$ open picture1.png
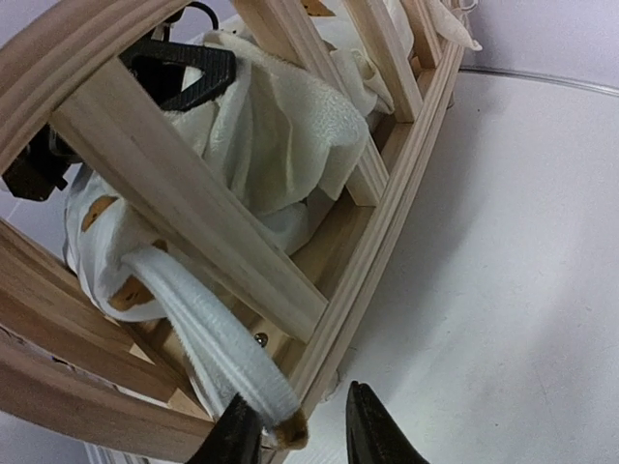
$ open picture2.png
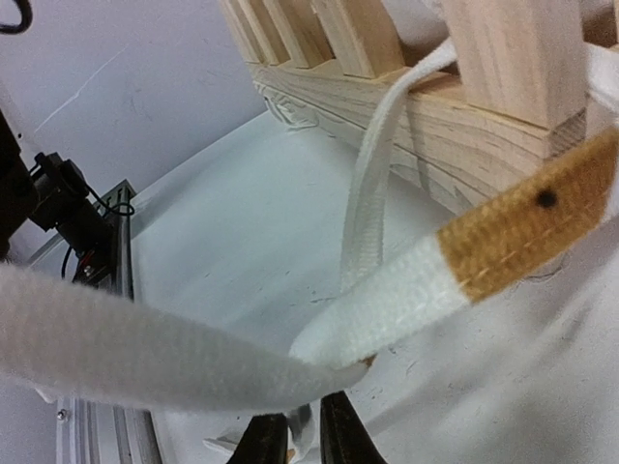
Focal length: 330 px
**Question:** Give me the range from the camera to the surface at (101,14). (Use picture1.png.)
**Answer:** Somewhere near 6.9 cm.

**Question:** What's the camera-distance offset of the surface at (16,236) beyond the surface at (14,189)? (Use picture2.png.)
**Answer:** I'd say 40.0 cm.

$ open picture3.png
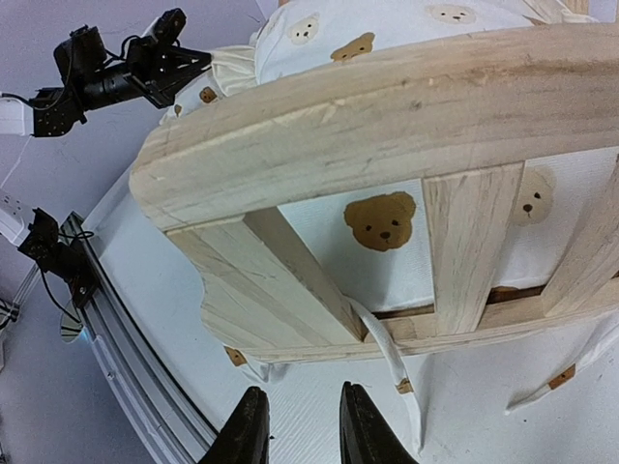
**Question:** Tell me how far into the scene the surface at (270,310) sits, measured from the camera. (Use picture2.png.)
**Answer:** Approximately 21.9 cm.

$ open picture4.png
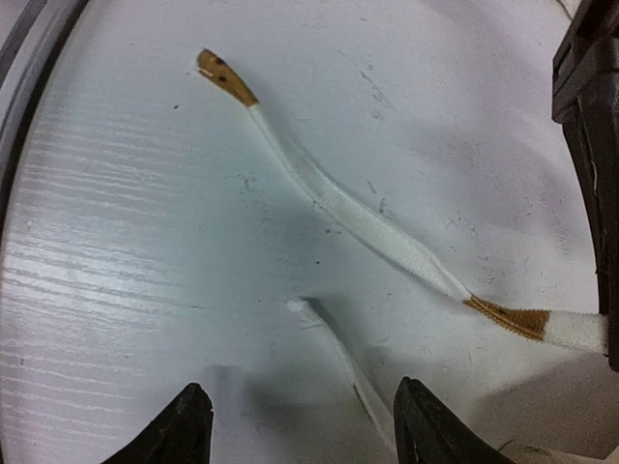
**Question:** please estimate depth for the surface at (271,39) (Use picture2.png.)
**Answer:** Roughly 23.1 cm from the viewpoint.

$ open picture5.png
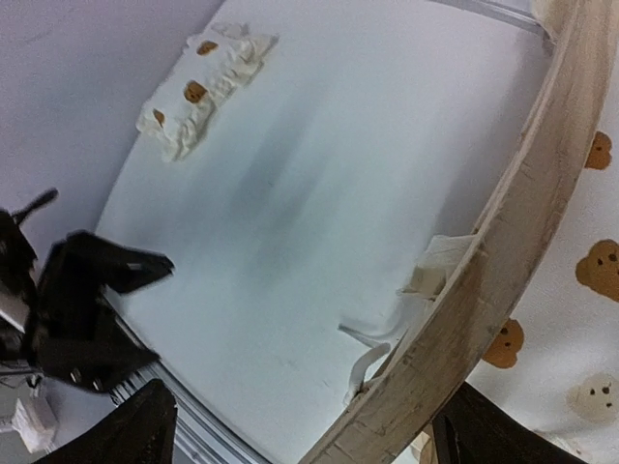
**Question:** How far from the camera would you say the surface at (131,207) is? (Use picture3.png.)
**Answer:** It's roughly 62.5 cm from the lens.

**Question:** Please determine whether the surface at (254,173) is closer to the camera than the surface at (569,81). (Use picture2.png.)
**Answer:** Nope.

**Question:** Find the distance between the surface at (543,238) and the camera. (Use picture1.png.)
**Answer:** About 24.6 cm.

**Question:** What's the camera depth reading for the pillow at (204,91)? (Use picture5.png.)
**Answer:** Close to 47.4 cm.

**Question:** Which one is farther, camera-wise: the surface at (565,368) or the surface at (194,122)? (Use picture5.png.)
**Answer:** The surface at (194,122), it's more distant.

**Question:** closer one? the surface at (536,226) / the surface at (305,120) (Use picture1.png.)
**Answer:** I'd say the surface at (305,120).

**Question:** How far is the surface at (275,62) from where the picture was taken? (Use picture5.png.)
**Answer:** The camera is 48.6 cm from the surface at (275,62).

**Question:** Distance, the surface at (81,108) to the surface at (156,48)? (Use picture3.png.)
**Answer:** I'd say 13.8 cm.

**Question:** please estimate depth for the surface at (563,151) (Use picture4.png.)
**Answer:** I'd estimate 20.5 cm.

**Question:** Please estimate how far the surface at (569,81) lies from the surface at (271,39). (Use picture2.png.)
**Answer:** Approximately 23.6 cm.

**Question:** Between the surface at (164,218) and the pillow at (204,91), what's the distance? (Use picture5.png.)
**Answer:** Straight line: 21.3 cm.

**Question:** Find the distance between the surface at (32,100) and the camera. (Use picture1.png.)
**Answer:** About 6.2 cm.

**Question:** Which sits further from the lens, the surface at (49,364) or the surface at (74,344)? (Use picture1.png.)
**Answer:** the surface at (74,344)

